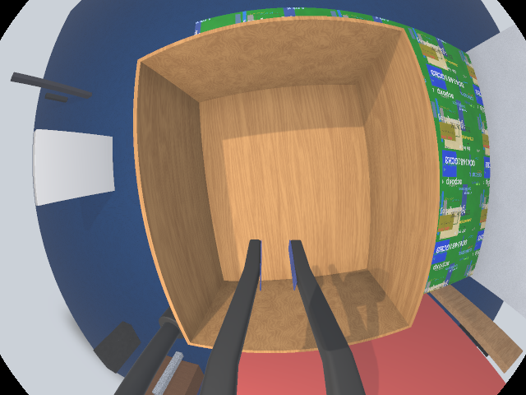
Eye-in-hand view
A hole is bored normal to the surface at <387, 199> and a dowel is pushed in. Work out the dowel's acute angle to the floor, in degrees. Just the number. 0
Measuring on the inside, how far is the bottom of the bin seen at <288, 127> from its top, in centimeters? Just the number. 18
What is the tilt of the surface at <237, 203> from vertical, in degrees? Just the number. 90
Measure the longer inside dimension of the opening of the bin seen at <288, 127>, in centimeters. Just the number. 36
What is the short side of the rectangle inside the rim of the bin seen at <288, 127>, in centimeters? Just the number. 30
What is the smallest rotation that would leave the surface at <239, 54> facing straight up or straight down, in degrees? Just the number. 90
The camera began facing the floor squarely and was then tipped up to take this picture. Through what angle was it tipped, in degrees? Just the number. 10
